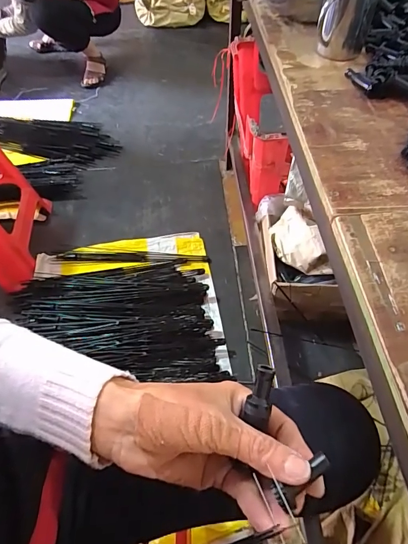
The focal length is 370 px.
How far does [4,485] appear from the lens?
36.7 cm

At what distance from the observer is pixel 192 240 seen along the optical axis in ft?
4.109

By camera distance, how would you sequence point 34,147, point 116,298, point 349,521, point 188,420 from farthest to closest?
point 34,147 → point 116,298 → point 349,521 → point 188,420

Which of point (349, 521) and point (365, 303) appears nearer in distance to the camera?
point (365, 303)

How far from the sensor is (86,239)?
1.262m

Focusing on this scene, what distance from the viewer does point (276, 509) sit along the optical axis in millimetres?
222

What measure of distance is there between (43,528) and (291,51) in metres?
0.694

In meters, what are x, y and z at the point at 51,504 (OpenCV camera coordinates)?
(-0.137, 0.208, 0.362)

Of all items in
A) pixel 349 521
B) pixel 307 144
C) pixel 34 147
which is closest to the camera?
pixel 307 144

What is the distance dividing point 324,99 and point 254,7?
316mm

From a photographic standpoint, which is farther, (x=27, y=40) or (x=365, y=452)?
(x=27, y=40)

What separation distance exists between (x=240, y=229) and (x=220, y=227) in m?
0.085

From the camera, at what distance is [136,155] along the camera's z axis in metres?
1.469

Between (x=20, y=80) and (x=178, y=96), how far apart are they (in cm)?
87.5

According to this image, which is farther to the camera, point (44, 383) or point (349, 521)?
point (349, 521)

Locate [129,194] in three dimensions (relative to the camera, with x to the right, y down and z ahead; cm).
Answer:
(-27.9, -29.5, 137.0)

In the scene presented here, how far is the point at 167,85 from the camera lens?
170.9 centimetres

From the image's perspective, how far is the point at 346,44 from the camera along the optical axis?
55.4cm

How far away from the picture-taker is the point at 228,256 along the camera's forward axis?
1.232 meters

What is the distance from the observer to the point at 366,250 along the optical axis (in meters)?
0.373

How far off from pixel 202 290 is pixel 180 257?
172mm

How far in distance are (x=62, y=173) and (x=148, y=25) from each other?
3.989 ft

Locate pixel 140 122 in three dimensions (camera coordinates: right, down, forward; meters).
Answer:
(-0.272, -0.653, 1.547)
